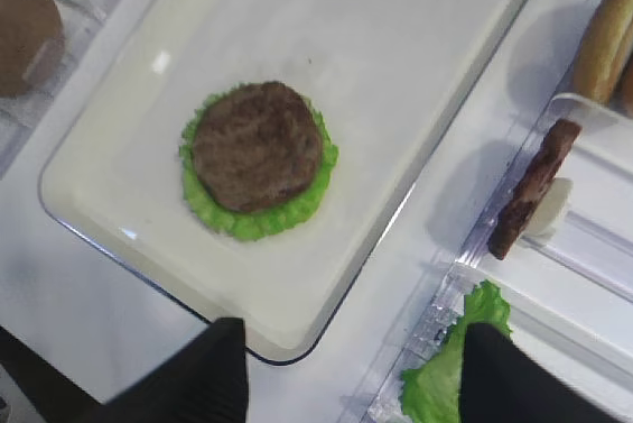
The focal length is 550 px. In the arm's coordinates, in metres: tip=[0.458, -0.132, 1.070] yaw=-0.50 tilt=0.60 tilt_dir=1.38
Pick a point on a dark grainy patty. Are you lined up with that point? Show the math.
Dark grainy patty: at (258, 148)
Going straight down, the gripper lands at: (432, 342)
Error right in the image ≈ -0.114 m
Error up in the image ≈ 0.130 m
Image right, in the arm's axes = (cos(yaw), sin(yaw)) = (cos(-0.50), sin(-0.50)) = (0.878, -0.479)
Image up, in the arm's axes = (-sin(yaw), cos(yaw)) = (0.479, 0.878)
Move = error right × image right + error up × image up = -0.114 × (0.878, -0.479) + 0.130 × (0.479, 0.878) = (-0.038, 0.169) m
New position = tip + move = (0.458, -0.132) + (-0.038, 0.169) = (0.420, 0.037) m
Length of the move = √((-0.038)² + 0.169²) = 0.173 m
Lined up (within 0.02 m)? 0.173 ≥ 0.02, so no
